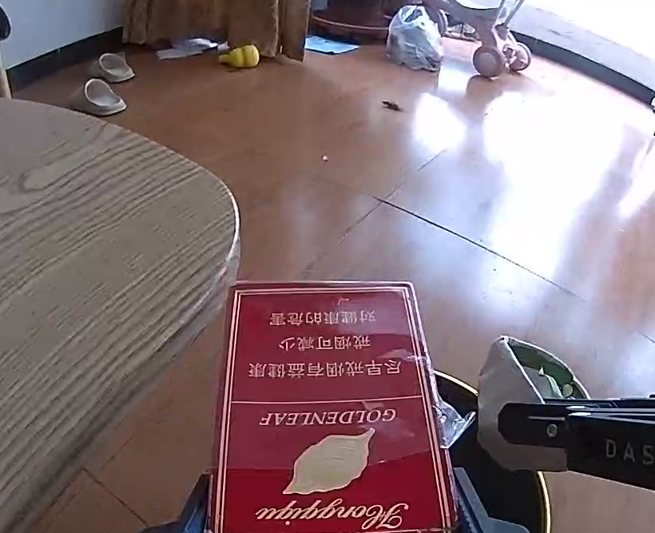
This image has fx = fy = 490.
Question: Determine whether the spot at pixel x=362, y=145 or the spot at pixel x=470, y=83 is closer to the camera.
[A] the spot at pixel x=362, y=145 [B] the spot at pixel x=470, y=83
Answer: A

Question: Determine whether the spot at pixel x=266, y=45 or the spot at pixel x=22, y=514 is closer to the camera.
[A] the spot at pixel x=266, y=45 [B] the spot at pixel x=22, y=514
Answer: B

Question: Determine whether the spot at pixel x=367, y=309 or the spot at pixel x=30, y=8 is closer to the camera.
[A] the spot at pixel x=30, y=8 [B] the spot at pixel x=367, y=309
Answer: B

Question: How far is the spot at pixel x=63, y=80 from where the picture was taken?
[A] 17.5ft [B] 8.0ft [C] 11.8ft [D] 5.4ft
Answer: D

